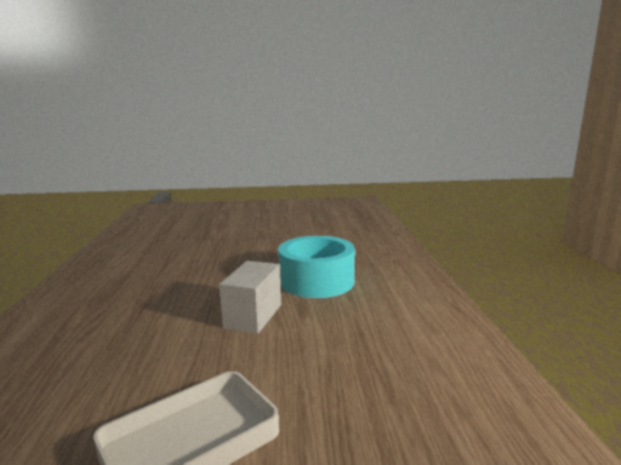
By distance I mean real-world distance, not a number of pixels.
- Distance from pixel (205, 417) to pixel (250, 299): 13.8 centimetres
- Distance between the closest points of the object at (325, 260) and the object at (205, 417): 18.6 centimetres
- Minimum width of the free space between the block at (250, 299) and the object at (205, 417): 9.2 centimetres
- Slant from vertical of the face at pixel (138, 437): 89 deg
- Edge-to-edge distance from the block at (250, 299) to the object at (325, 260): 3.0 centimetres
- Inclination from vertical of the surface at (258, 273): 89 deg
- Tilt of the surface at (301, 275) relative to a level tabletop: 90 deg
